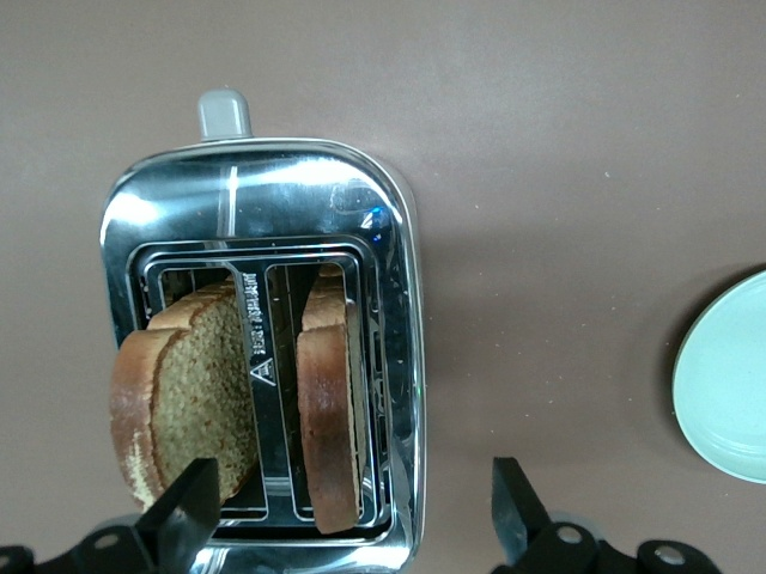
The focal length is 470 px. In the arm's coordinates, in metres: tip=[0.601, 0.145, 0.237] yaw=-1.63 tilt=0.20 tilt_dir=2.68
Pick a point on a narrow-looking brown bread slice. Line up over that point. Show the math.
Narrow-looking brown bread slice: at (326, 407)
Going straight down, the gripper lands at: (375, 386)
Error right in the picture: about -0.016 m
Error up in the picture: about 0.010 m (measured parallel to the ground, though from here the point appears below the landing spot)
Picture right, in the arm's axes = (cos(yaw), sin(yaw)) = (cos(-1.63), sin(-1.63)) = (-0.059, -0.998)
Picture up, in the arm's axes = (-sin(yaw), cos(yaw)) = (0.998, -0.059)
Move = error right * picture right + error up * picture up = -0.016 * (-0.059, -0.998) + 0.010 * (0.998, -0.059) = (0.011, 0.015) m
Target = tip + move = (0.601, 0.145) + (0.011, 0.015) = (0.612, 0.160) m
Length of the move = sqrt(0.011^2 + 0.015^2) = 0.019 m
Lined up to begin with (within 0.02 m)? 0.019 < 0.02, so yes
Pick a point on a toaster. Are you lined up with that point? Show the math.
Toaster: at (251, 209)
Going straight down, the gripper lands at: (375, 386)
Error right in the picture: about -0.053 m
Error up in the picture: about 0.085 m
Picture right, in the arm's axes = (cos(yaw), sin(yaw)) = (cos(-1.63), sin(-1.63)) = (-0.059, -0.998)
Picture up, in the arm's axes = (-sin(yaw), cos(yaw)) = (0.998, -0.059)
Move = error right * picture right + error up * picture up = -0.053 * (-0.059, -0.998) + 0.085 * (0.998, -0.059) = (0.088, 0.048) m
Target = tip + move = (0.601, 0.145) + (0.088, 0.048) = (0.689, 0.193) m
Length of the move = sqrt(0.088^2 + 0.048^2) = 0.100 m
Lined up (within 0.02 m)? 0.100 >= 0.02, so no
